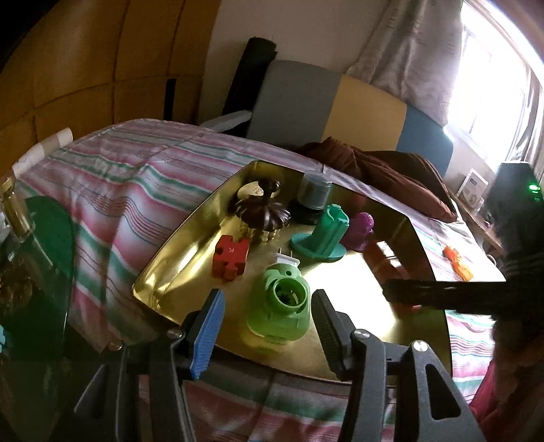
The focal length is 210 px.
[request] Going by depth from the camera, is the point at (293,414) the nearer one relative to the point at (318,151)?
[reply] yes
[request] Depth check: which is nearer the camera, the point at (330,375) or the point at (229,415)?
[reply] the point at (229,415)
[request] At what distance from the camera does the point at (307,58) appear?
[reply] 88.8 cm
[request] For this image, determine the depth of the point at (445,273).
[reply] 31.9 cm
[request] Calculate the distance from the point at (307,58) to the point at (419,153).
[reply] 83.9 cm
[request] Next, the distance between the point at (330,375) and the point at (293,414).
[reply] 5.0 cm
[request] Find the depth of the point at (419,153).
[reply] 83.3 cm
